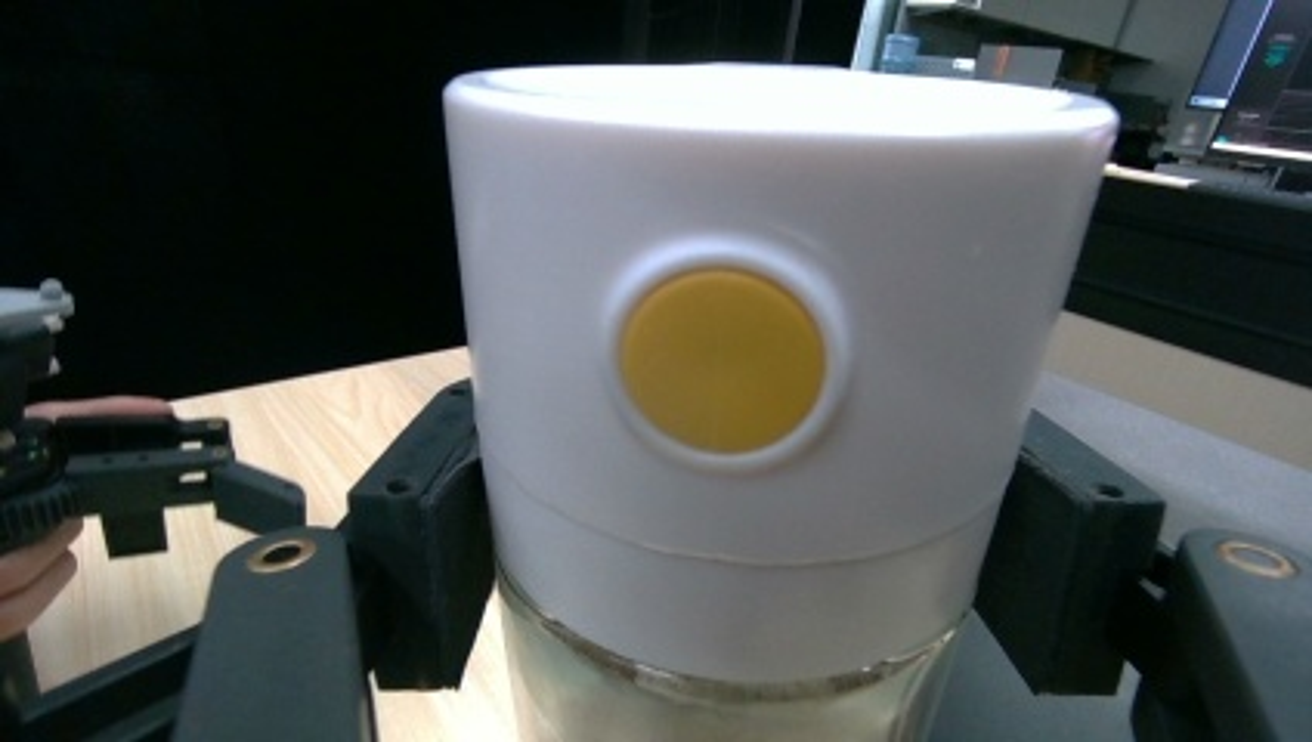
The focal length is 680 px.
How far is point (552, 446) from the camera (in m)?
0.07
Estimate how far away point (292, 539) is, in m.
0.07
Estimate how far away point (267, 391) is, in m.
0.51
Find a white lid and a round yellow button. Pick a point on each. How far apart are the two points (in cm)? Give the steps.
White lid: pixel (775, 347), depth ≈ 5.4 cm
Round yellow button: pixel (719, 363), depth ≈ 5.5 cm
Offset across the image ≈ 0.5 cm
Depth offset = 5.5 - 5.4 = 0.1 cm
Total distance = √(offset across the image² + depth offset²) = √(0.5² + 0.1²) = 0.5 cm
